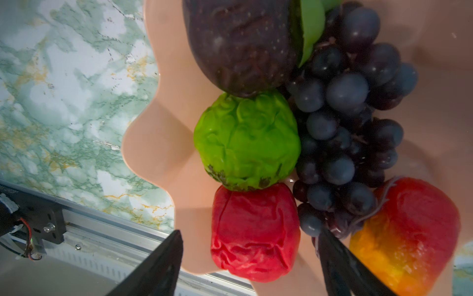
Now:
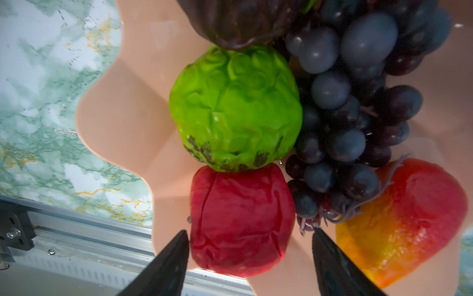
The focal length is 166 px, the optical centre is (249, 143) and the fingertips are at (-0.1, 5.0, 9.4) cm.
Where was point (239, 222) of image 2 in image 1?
[247, 233]
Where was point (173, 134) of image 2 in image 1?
[193, 155]
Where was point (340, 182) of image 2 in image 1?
[341, 200]
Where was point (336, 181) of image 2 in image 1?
[337, 199]
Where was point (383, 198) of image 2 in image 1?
[382, 216]
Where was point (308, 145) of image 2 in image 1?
[307, 169]
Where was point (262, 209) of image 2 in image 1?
[268, 224]
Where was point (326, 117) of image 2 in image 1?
[322, 145]
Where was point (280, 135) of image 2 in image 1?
[279, 163]
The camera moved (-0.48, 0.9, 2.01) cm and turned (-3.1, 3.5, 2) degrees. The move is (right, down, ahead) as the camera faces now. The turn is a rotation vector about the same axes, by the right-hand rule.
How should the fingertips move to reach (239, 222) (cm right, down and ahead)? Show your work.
Same point in image 1: (247, 233)
Lens distortion: small
Corrected for the turn = (247, 233) rotated by (3.1, -3.5, -2) degrees = (240, 222)
Shift in x = 240 - 239 = 1 px, too small to triangulate
Estimated depth ≈ 8.0 cm
Right of the camera ≈ -0.5 cm
Down from the camera ≈ 3.6 cm
From the fingertips = (right, down, depth) - fingertips = (-0.5, 3.6, 8.0) - (-0.1, 5.0, 9.4) = (-0.4, -1.4, -1.4) cm
If I closed now, would that point be between the fingertips? no
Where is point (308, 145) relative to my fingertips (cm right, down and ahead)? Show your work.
Same point in image 1: (307, 169)
Lens distortion: small
Corrected for the turn = (307, 169) rotated by (3.1, -3.5, -2) degrees = (296, 158)
Shift in y = 158 - 145 = 13 px
Pixels from centre = 158 - 143 = 15 px
Depth = (focal length × move down - pixels from centre × move ahead) / shift = (166 × 0.9 - 15 × 2.01) / 13 = (149.4 - 30.15) / 13 = 119.25 / 13 = 9.2 cm
Right of the camera = (x - centre x) × depth / focal length = (308 - 249) × 9.2 / 166 = 3.3 cm
Down from the camera = (y - centre y) × depth / focal length = (145 - 143) × 9.2 / 166 = 0.1 cm
From the fingertips = (right, down, depth) - fingertips = (3.3, 0.1, 9.2) - (-0.1, 5.0, 9.4) = (3.4, -4.9, -0.2) cm
If I closed now, would that point be between the fingertips? no
